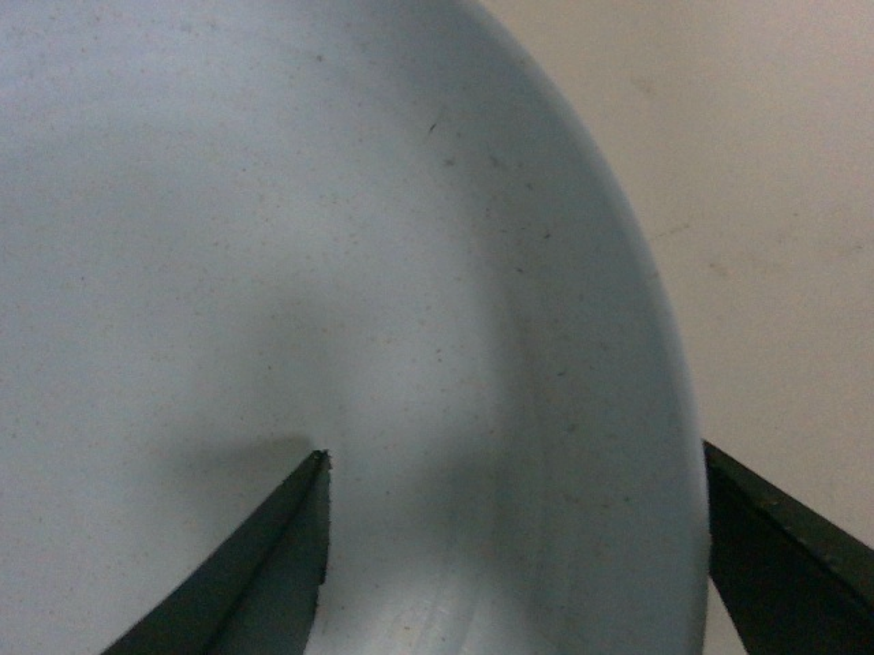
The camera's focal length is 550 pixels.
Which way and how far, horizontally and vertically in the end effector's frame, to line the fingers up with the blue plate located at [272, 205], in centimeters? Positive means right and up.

-4.2, 3.7

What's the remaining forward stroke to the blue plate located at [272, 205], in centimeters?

3.4

